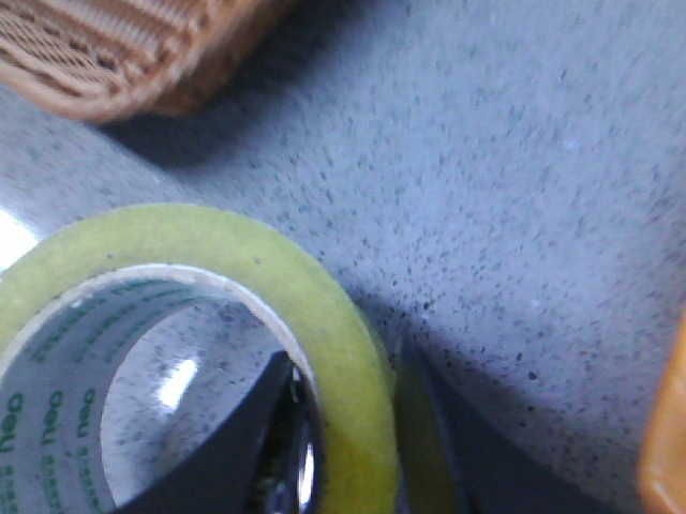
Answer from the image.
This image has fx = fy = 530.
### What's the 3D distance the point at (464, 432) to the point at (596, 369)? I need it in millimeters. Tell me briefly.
The point at (596, 369) lies at a distance from the point at (464, 432) of about 138 mm.

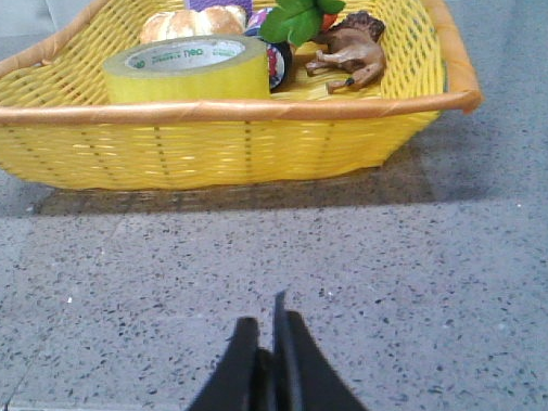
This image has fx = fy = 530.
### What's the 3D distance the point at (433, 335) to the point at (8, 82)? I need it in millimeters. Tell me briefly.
The point at (8, 82) lies at a distance from the point at (433, 335) of about 306 mm.

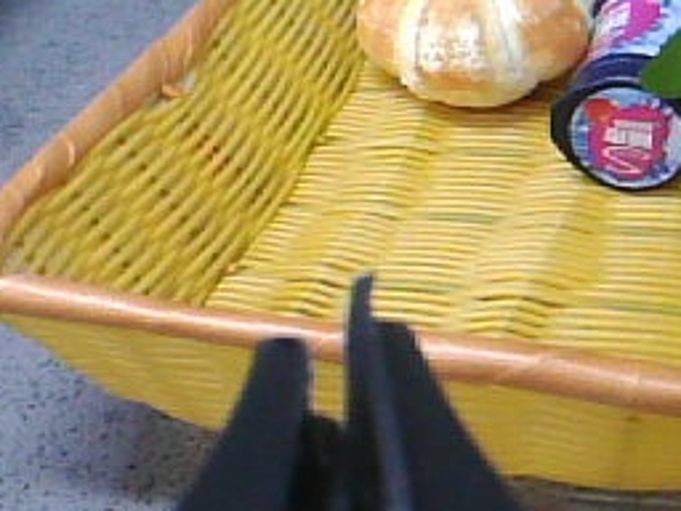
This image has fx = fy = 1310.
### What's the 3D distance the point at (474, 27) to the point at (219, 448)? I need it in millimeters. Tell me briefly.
The point at (219, 448) lies at a distance from the point at (474, 27) of about 413 mm.

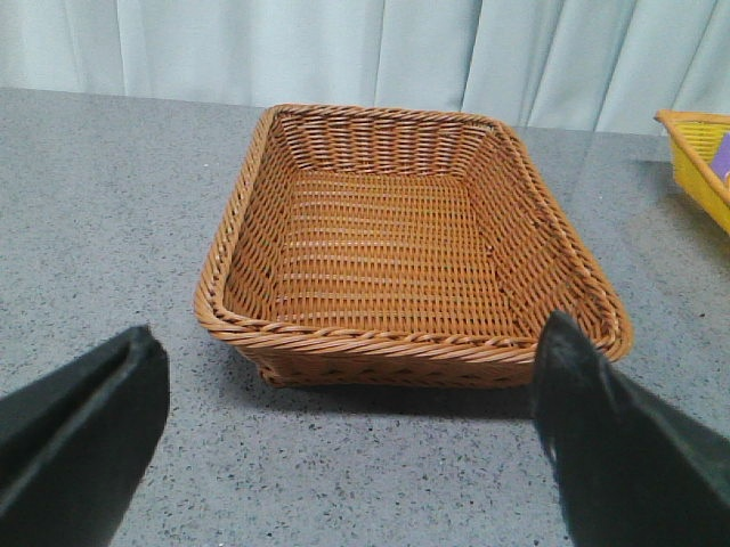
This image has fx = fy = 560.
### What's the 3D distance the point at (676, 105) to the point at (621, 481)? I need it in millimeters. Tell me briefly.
The point at (621, 481) lies at a distance from the point at (676, 105) of about 804 mm.

